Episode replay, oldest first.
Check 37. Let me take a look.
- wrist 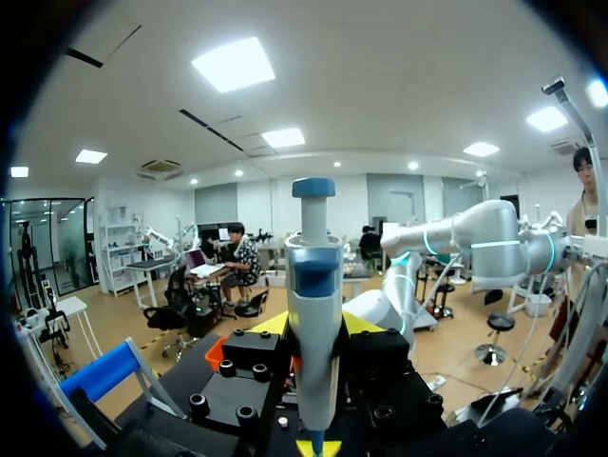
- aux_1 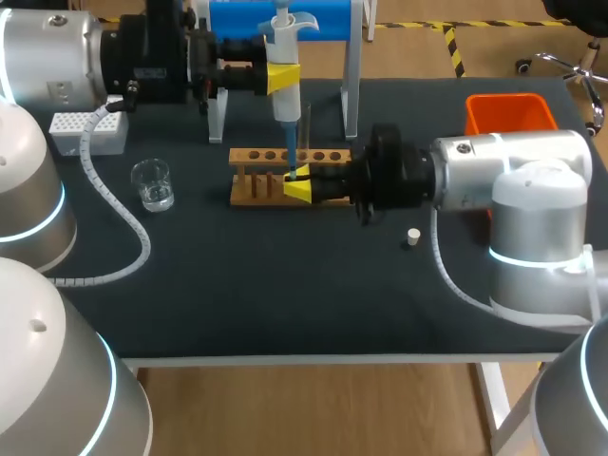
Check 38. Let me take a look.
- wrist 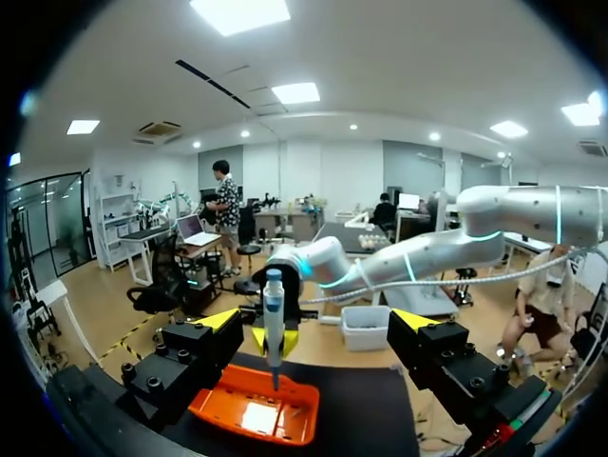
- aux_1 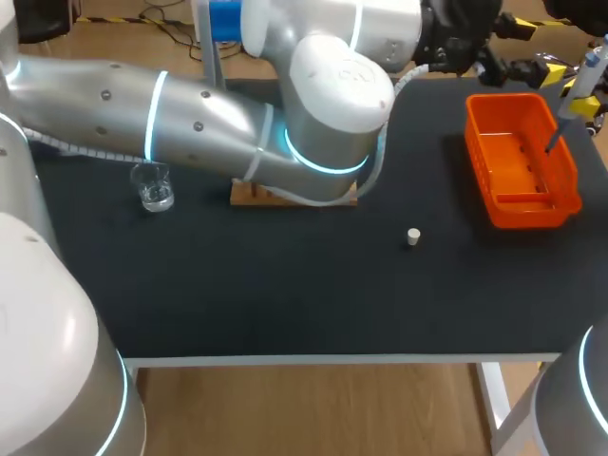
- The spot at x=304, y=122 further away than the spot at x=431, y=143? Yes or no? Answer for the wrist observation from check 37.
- no
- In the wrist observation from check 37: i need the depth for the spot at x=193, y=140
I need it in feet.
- The camera is 8.0 feet from the spot at x=193, y=140.
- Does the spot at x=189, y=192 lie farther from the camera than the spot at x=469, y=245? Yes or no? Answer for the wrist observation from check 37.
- yes
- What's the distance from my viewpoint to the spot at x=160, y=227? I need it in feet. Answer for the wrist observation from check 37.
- 14.1 feet, roughly.
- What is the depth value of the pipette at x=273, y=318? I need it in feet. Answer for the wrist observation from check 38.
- Depth: 0.7 feet.
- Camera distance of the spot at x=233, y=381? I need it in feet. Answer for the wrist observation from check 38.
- Roughly 1.2 feet from the viewpoint.
